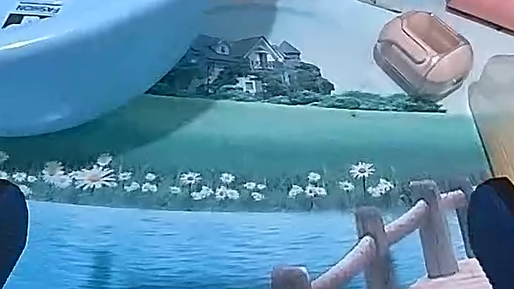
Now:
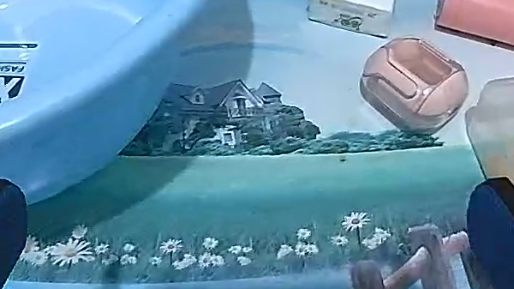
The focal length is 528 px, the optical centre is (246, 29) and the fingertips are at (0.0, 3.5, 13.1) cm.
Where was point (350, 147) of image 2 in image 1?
[361, 105]
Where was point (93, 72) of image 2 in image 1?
[126, 3]
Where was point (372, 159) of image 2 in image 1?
[380, 117]
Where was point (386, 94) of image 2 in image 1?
[398, 58]
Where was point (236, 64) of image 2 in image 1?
[259, 23]
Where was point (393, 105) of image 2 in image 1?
[403, 70]
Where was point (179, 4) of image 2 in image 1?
out of view
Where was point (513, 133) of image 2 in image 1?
[511, 109]
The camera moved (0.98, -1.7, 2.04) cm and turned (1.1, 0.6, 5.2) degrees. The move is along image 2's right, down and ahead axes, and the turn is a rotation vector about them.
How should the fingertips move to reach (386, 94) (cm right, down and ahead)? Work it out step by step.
In image 1: (398, 58)
Lens distortion: small
Corrected for the turn = (398, 58) rotated by (-1.1, -0.6, -5.2) degrees = (395, 54)
Disparity in y = 54 - 94 = -40 px
Pixels from centre = 54 - 29 = 25 px
Depth = (focal length * move down - pixels from centre * move ahead) / disparity = (528 * (-1.7) - 25 * 2.04) / (-40) = (-897.6 - 51) / (-40) = -948.6 / (-40) = 23.7 cm
Right of the camera: about 6.5 cm
Down from the camera: about 3.0 cm
Offset = (right, down, depth) - fingertips = (6.5, 3.0, 23.7) - (0.0, 3.5, 13.1) = (6.5, -0.5, 10.6) cm
Between the fingers? no
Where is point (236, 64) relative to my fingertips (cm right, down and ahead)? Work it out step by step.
In image 1: (259, 23)
Lens distortion: small
Corrected for the turn = (259, 23) rotated by (-1.1, -0.6, -5.2) degrees = (253, 32)
Disparity in y = 32 - 64 = -32 px
Pixels from centre = 32 - 29 = 3 px
Depth = (focal length * move down - pixels from centre * move ahead) / disparity = (528 * (-1.7) - 3 * 2.04) / (-32) = (-897.6 - 6.12) / (-32) = -903.72 / (-32) = 28.2 cm
Right of the camera = (x - centre x) * depth / focal length = (236 - 246) * 28.2 / 528 = -0.5 cm
Down from the camera = (y - centre y) * depth / focal length = (64 - 29) * 28.2 / 528 = 1.9 cm
Offset = (right, down, depth) - fingertips = (-0.5, 1.9, 28.2) - (0.0, 3.5, 13.1) = (-0.5, -1.6, 15.1) cm
Between the fingers? no
